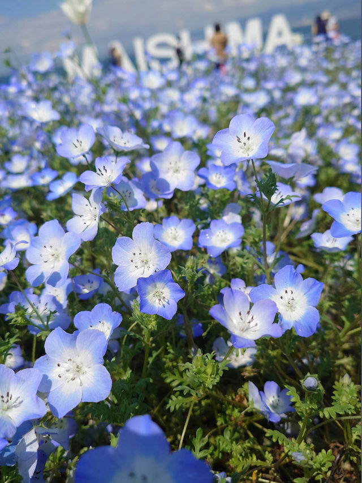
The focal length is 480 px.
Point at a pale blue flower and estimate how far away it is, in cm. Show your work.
Position in the image: (73, 369)
Endpoints: (62, 417), (81, 330)
Apparent size = √((81 - 62)² + (417 - 330)²) = 89 px
Physical size ≈ 2.9 cm
Depth = focal length × physical size / apparent size = 480 × 2.9 / 89 = 15.6 cm
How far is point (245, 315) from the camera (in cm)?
17.0
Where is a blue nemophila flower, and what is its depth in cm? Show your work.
Position in the image: (141, 458)
Endpoints: (80, 457), (208, 466)
Apparent size = √((208 - 80)² + (466 - 457)²) = 128 px
Physical size ≈ 3.2 cm
Depth = focal length × physical size / apparent size = 480 × 3.2 / 128 = 12.0 cm
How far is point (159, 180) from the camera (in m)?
0.221
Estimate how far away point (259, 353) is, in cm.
20.2
